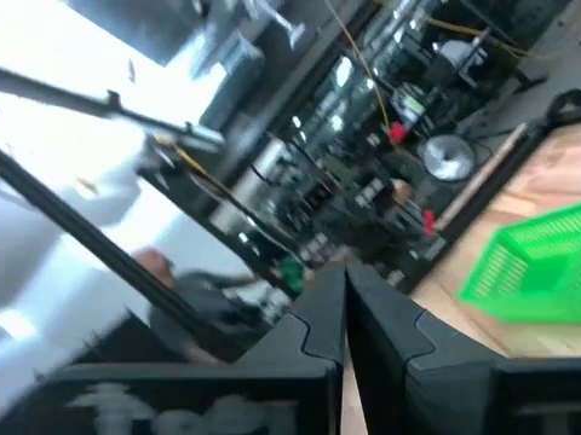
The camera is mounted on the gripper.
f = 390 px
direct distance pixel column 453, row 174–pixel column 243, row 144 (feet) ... 6.8
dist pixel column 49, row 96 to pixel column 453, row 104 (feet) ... 12.4
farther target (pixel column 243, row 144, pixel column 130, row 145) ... pixel column 243, row 144
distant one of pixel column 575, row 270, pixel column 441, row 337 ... pixel column 575, row 270
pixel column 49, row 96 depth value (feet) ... 7.9
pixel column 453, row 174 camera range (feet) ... 12.1
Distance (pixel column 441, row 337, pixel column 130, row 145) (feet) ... 12.0
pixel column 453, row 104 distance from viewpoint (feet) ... 14.0
